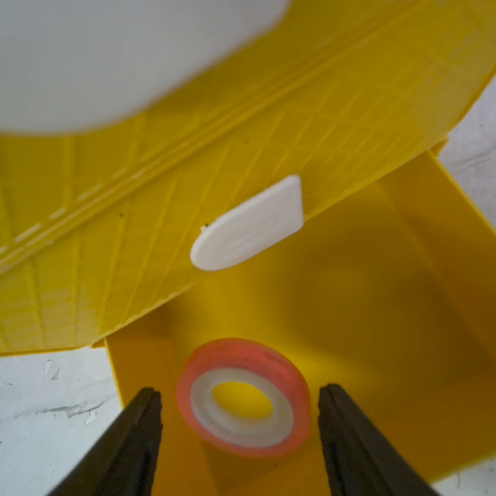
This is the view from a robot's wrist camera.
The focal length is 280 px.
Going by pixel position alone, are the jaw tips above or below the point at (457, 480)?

above

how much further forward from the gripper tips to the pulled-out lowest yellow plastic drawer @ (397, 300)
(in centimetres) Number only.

7.8

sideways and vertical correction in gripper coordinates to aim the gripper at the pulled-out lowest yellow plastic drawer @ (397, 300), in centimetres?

right by 9.9, down by 2.0

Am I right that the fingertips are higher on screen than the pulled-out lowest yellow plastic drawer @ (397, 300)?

no

